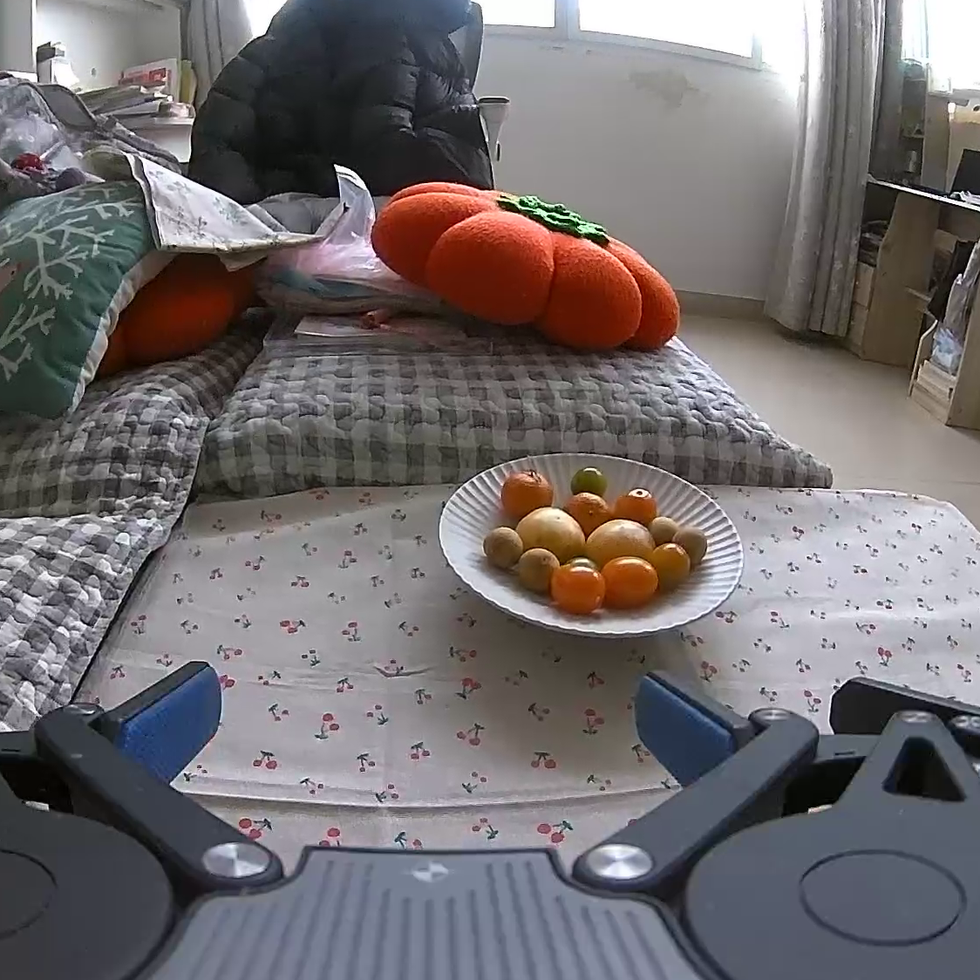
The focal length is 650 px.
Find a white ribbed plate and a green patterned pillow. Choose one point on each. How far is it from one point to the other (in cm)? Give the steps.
White ribbed plate: at (474, 510), depth ≈ 48.1 cm
Green patterned pillow: at (14, 333), depth ≈ 51.0 cm
Difference in the image plane ≈ 46.1 cm
Depth difference = 51.0 - 48.1 = 2.9 cm
Straight-line distance = √(difference in the image plane² + depth difference²) = √(46.1² + 2.9²) = 46.2 cm
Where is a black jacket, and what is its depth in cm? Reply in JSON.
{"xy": [353, 77], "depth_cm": 113.0}
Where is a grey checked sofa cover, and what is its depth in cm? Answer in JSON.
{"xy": [315, 415], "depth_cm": 55.9}
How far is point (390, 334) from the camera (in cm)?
69.2
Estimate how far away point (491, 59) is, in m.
1.95
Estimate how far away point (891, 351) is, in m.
2.01
